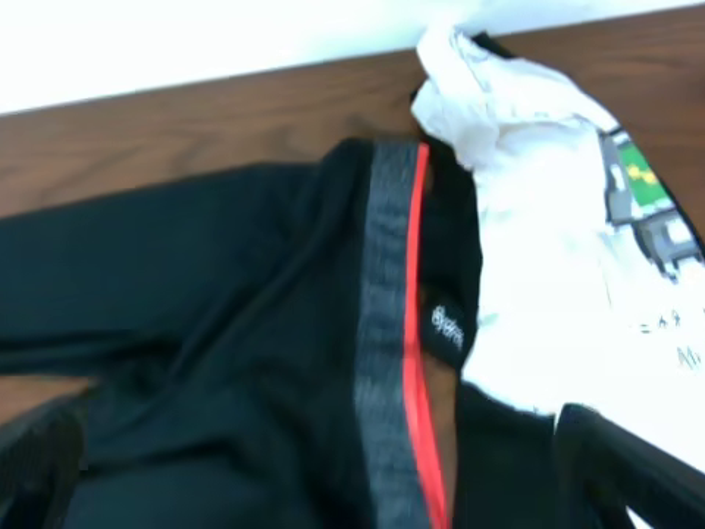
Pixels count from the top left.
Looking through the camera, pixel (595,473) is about 0.085 m away.
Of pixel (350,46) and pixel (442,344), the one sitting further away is pixel (350,46).
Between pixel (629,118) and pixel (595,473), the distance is 0.437 m.
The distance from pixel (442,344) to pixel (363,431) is 0.090 m.
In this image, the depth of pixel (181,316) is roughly 0.397 m.
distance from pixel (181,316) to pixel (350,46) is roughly 0.292 m
